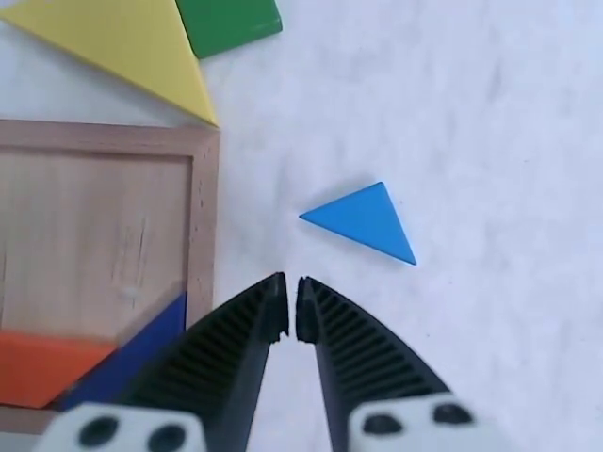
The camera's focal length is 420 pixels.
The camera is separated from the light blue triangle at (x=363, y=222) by 0.162 m.
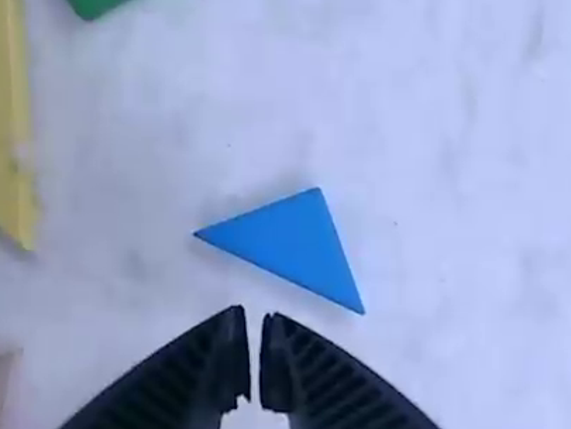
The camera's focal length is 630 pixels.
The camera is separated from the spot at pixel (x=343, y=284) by 0.160 m.
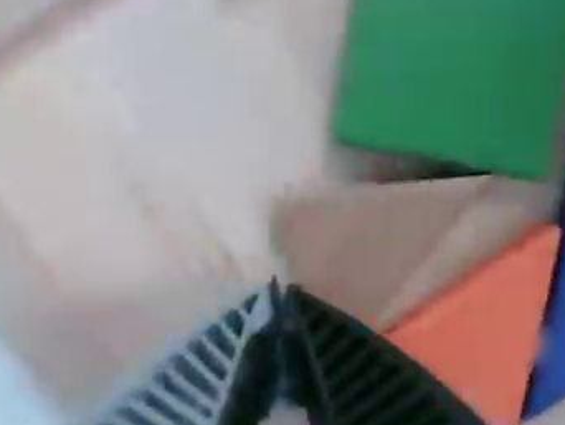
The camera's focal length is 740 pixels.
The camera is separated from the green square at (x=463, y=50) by 0.116 m.
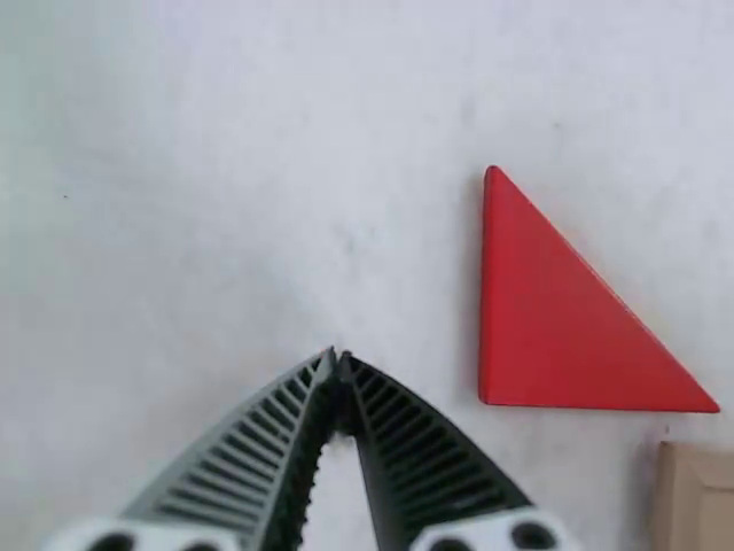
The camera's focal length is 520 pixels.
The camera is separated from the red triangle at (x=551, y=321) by 0.141 m.
